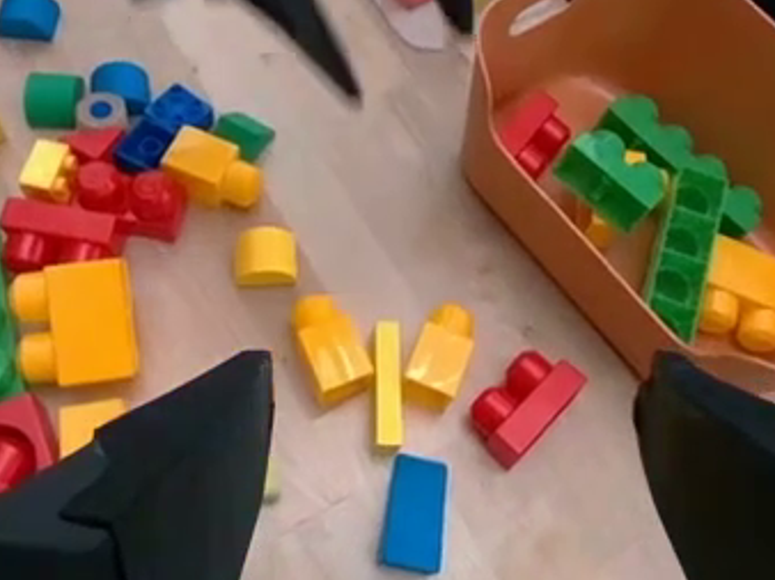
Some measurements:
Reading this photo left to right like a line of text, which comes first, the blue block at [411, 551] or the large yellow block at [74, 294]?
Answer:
the large yellow block
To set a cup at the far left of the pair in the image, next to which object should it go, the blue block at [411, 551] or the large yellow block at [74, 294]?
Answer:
the large yellow block
